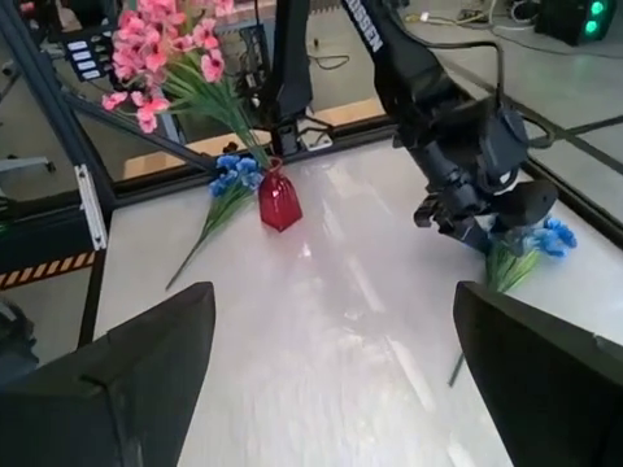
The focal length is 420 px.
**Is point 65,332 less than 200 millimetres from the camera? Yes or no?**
No

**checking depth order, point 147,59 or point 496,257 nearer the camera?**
Point 147,59

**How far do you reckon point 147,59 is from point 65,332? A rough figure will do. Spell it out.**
Three hundred ninety-seven millimetres

